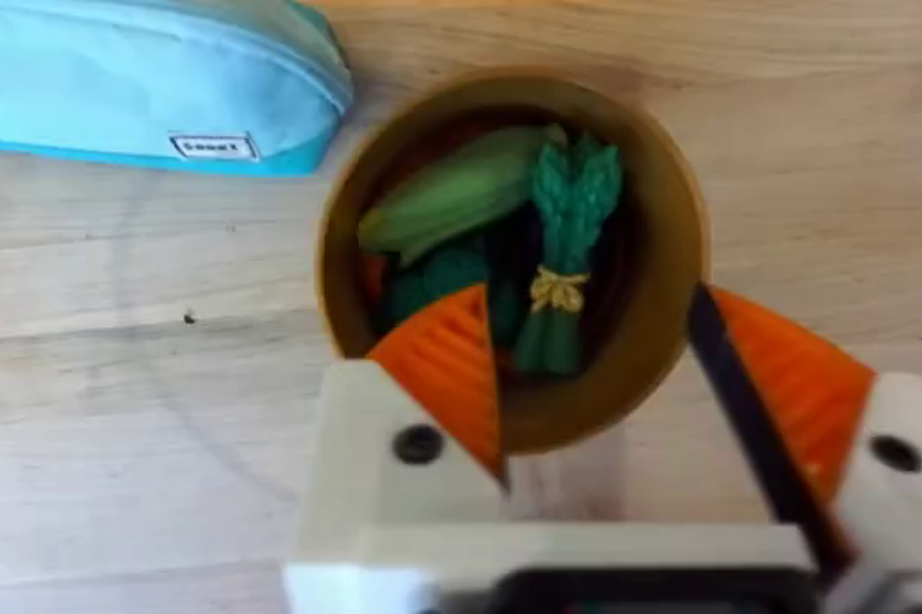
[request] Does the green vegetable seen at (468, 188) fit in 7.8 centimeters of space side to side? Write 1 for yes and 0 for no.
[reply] 1
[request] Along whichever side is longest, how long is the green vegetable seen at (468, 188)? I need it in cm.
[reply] about 8.3 centimeters
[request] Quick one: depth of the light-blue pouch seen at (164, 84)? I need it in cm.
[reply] about 23.6 centimeters
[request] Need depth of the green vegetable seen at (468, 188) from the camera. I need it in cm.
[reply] about 24.7 centimeters
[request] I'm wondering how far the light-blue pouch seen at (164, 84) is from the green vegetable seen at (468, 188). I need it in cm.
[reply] about 12.2 centimeters
